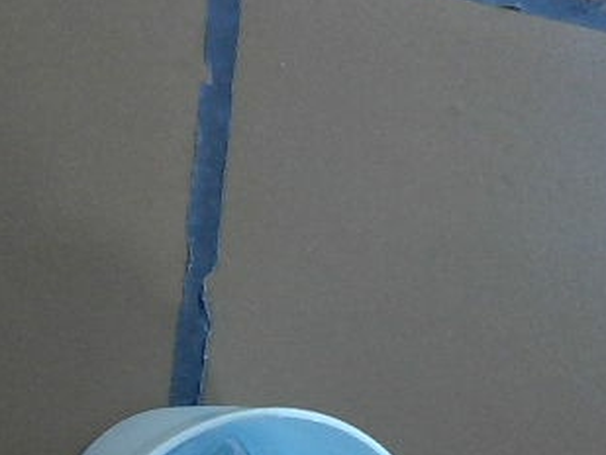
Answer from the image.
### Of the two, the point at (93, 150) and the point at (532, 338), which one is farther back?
The point at (532, 338)

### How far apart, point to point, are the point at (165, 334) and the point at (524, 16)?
15.6 cm

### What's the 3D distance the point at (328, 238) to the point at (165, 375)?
6.1 cm

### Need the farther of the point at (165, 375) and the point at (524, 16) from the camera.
The point at (524, 16)

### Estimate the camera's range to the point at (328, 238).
26.9 cm

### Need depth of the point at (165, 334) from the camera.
24.9 cm

